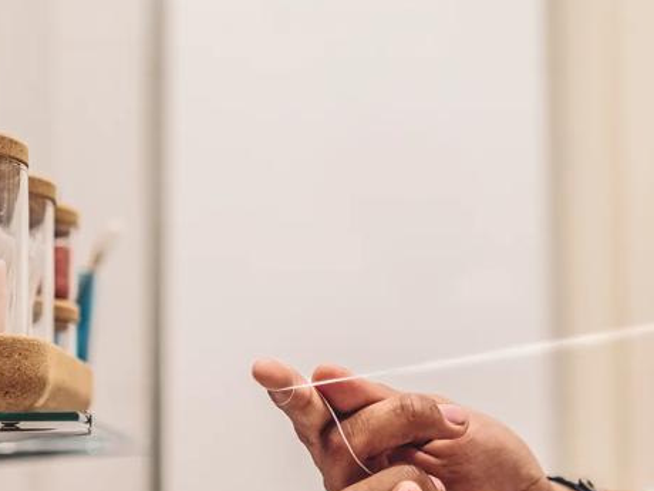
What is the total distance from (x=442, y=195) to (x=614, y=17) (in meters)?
0.32

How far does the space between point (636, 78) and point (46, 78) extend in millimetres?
661

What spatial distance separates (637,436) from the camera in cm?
126

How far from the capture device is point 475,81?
1198mm

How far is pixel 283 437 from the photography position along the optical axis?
1202 millimetres

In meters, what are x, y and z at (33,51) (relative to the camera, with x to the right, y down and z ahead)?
(-0.28, -0.19, 1.11)

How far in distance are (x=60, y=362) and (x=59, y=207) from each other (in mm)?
161

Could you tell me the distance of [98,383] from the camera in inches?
48.6

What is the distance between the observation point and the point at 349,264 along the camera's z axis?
121cm

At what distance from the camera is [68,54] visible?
121cm

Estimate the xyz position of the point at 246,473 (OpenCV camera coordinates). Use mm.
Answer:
(-86, 247, 1202)

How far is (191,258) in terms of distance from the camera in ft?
4.04

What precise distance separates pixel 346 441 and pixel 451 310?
2.32 ft

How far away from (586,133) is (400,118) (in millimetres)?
243

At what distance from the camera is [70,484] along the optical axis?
3.97 feet

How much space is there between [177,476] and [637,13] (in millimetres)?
757

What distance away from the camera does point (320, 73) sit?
4.00 feet

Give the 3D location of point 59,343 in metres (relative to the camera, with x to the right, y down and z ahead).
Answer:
(-0.18, 0.07, 0.75)
